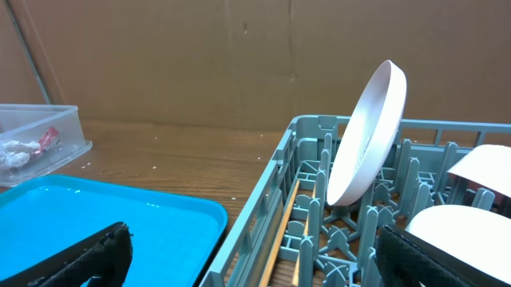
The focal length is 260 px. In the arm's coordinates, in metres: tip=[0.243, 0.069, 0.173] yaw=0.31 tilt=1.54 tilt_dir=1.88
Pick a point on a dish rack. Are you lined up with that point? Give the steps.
Dish rack: at (297, 163)
Spot straight below the gripper: below the image
Offset right in the image: about 0.063 m
Offset up in the image: about 0.311 m
Image right, in the arm's axes = (cos(yaw), sin(yaw)) = (cos(0.31), sin(0.31)) = (0.952, 0.305)
Image up, in the arm's axes = (-sin(yaw), cos(yaw)) = (-0.305, 0.952)
Move = offset right * image right + offset up * image up = 0.063 * (0.952, 0.305) + 0.311 * (-0.305, 0.952) = (-0.035, 0.315) m
Target = tip + move = (0.243, 0.069) + (-0.035, 0.315) = (0.208, 0.384) m
Length of the move = sqrt((-0.035)^2 + 0.315^2) = 0.317 m
Lined up (within 0.02 m)? 0.317 >= 0.02, so no
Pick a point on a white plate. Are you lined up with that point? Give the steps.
White plate: at (391, 86)
Spot straight below the gripper: below the image
Offset right in the image: about 0.129 m
Offset up in the image: about 0.171 m
Image right, in the arm's axes = (cos(yaw), sin(yaw)) = (cos(0.31), sin(0.31)) = (0.952, 0.305)
Image up, in the arm's axes = (-sin(yaw), cos(yaw)) = (-0.305, 0.952)
Move = offset right * image right + offset up * image up = 0.129 * (0.952, 0.305) + 0.171 * (-0.305, 0.952) = (0.071, 0.202) m
Target = tip + move = (0.243, 0.069) + (0.071, 0.202) = (0.314, 0.271) m
Length of the move = sqrt(0.071^2 + 0.202^2) = 0.214 m
Lined up (within 0.02 m)? 0.214 >= 0.02, so no
